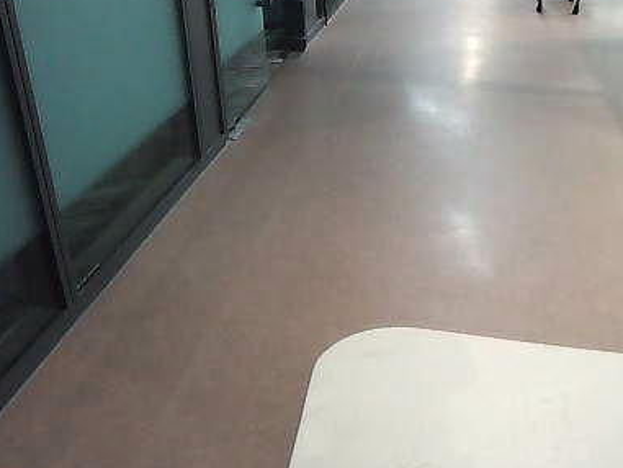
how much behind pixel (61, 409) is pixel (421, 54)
2.7m.

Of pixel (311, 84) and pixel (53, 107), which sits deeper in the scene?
Pixel (311, 84).

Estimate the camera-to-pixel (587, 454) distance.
0.3m.

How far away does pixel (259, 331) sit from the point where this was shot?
1.9m.

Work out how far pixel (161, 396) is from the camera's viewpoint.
1.7m.

